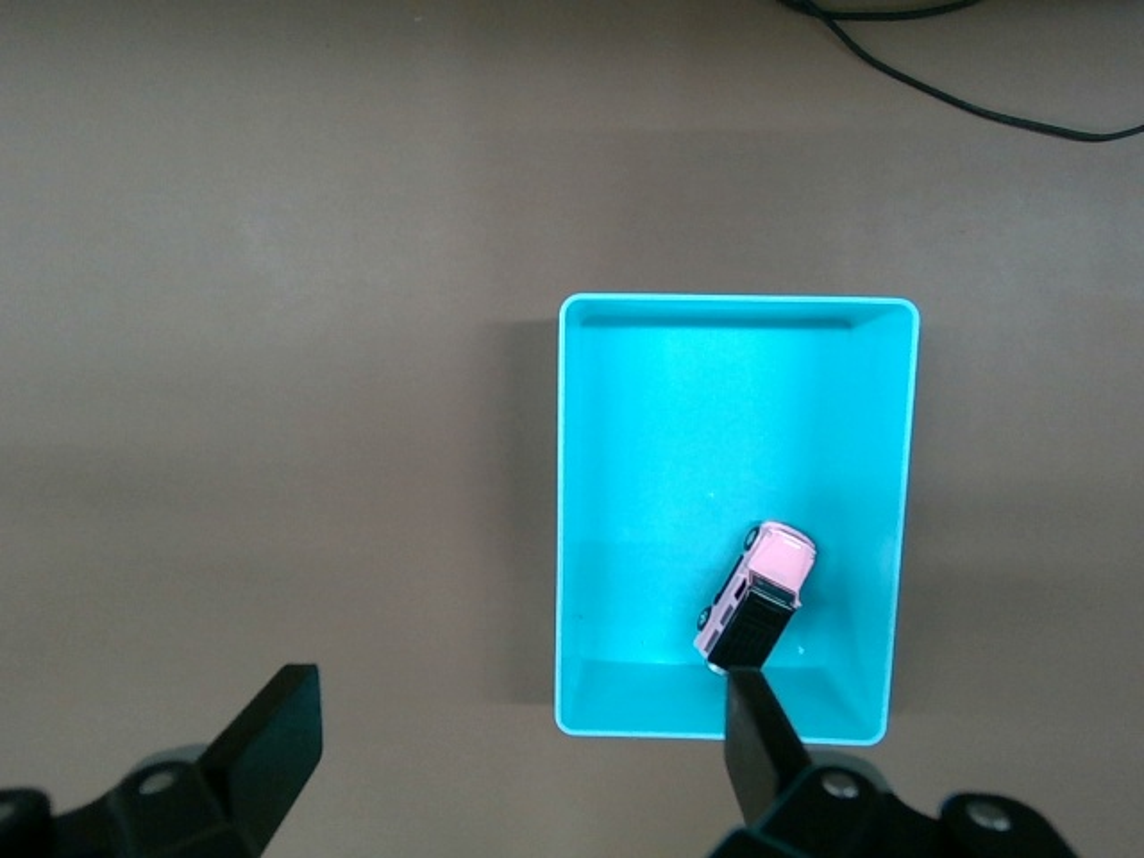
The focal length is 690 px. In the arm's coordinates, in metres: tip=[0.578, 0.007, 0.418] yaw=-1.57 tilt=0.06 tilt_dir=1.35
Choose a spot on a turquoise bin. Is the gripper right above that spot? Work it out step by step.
Turquoise bin: at (721, 412)
Spot straight below the gripper: (589, 452)
Gap right in the image ≈ 0.108 m
Gap up in the image ≈ 0.033 m
Image right, in the arm's axes = (cos(yaw), sin(yaw)) = (cos(-1.57), sin(-1.57)) = (0.001, -1.000)
Image up, in the arm's axes = (-sin(yaw), cos(yaw)) = (1.000, 0.001)
Move = gap right * image right + gap up * image up = 0.108 * (0.001, -1.000) + 0.033 * (1.000, 0.001) = (0.033, -0.108) m
New position = tip + move = (0.578, 0.007) + (0.033, -0.108) = (0.611, -0.101) m
Length of the move = sqrt(0.033^2 + (-0.108)^2) = 0.113 m
Lined up (within 0.02 m)? 0.113 >= 0.02, so no
